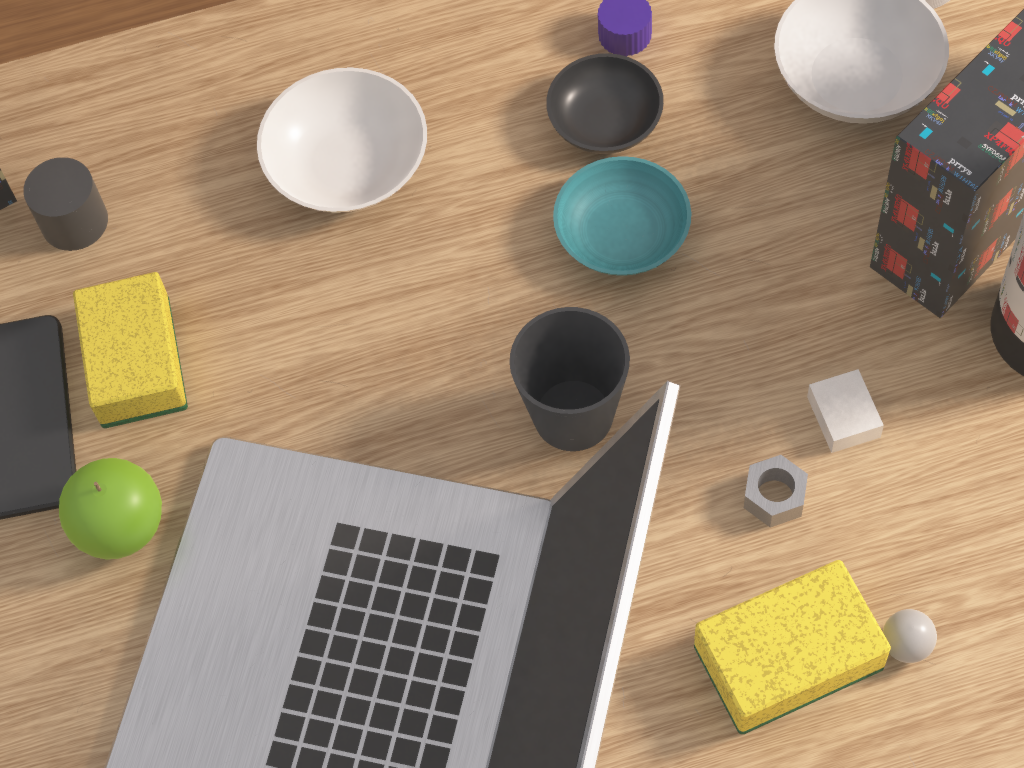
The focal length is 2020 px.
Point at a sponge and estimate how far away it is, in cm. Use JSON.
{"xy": [129, 350], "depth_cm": 138.0}
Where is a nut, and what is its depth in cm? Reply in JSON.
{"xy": [781, 474], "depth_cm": 133.9}
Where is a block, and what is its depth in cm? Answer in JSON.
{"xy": [845, 411], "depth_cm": 134.9}
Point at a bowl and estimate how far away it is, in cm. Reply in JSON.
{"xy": [622, 215], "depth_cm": 144.4}
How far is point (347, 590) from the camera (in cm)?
131.8
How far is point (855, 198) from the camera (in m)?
1.444
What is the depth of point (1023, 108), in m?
1.274
